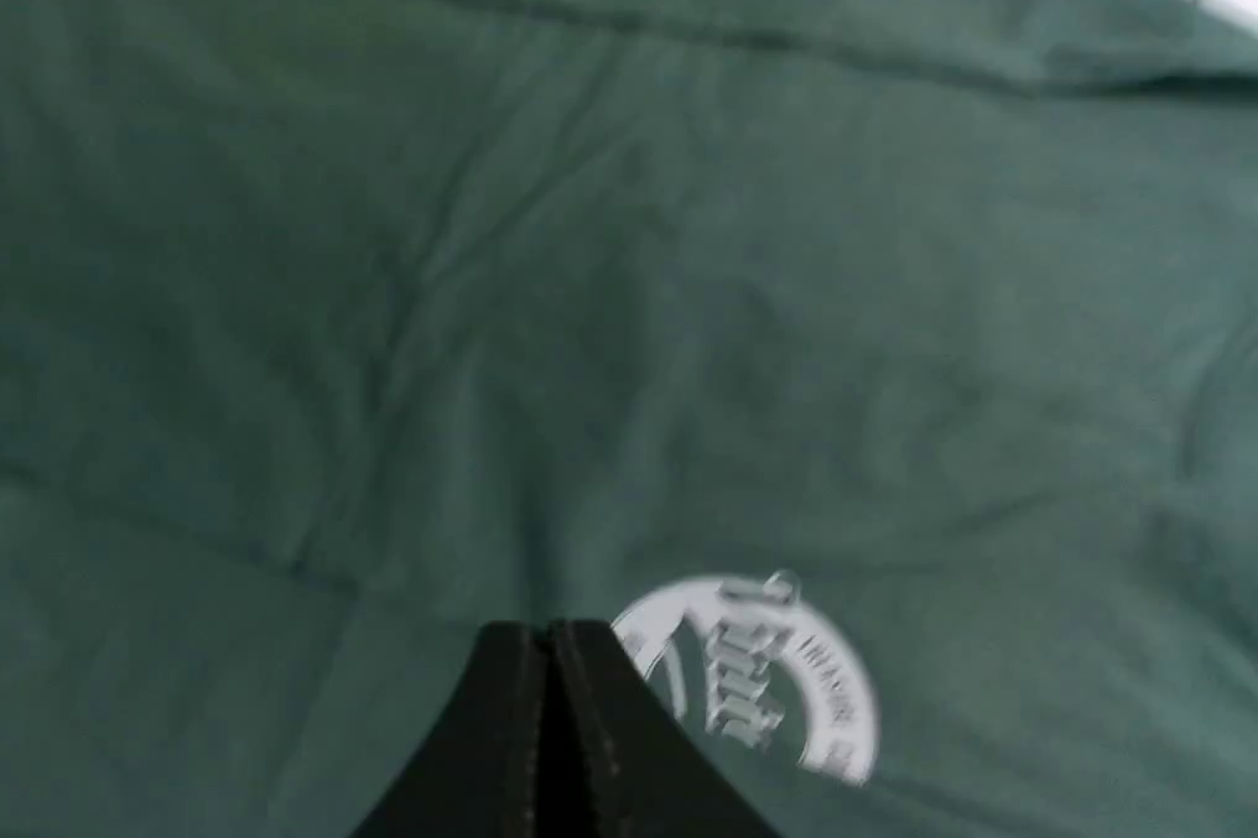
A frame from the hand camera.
1. Guess the length of the round white chest logo. [metres] Roughly is fine.
~0.07 meters
2. Let me know whether the round white chest logo exceeds 0.022 meters in width. Reply YES or NO.
YES
3. What's the z-distance of the round white chest logo from the camera, in metres? Roughly is fine.
~0.34 meters
